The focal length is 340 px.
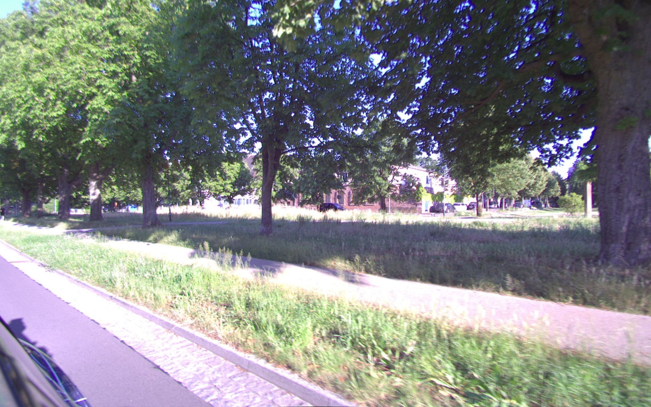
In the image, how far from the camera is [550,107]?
7587 millimetres

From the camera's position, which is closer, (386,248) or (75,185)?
(386,248)

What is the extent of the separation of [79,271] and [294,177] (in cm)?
857

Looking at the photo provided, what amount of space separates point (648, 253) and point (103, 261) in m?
11.1

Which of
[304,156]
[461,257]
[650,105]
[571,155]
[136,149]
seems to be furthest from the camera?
[136,149]

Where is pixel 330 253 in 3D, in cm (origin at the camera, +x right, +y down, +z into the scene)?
(23, 117, 801)

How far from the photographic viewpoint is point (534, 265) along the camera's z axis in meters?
6.23

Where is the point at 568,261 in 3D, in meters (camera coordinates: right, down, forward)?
(4.58, 1.07, 6.26)

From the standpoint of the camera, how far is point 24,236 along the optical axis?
16.8 metres

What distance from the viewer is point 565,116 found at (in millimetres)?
7290

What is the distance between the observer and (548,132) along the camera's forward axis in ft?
27.6

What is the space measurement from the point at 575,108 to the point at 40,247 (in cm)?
1635

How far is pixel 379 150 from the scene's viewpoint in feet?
40.2

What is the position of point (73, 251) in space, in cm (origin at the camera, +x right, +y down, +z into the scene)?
(-789, 153, 1082)

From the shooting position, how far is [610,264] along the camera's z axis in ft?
18.5

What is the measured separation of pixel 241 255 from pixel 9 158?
38.3 metres

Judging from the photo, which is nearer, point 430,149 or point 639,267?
point 639,267

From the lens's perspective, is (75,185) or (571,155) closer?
(571,155)

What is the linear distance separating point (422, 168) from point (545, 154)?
22.9m

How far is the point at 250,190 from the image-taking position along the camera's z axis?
50844 millimetres

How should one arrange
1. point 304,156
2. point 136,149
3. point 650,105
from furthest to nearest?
1. point 136,149
2. point 304,156
3. point 650,105

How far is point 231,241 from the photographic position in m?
11.1

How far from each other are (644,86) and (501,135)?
414 centimetres
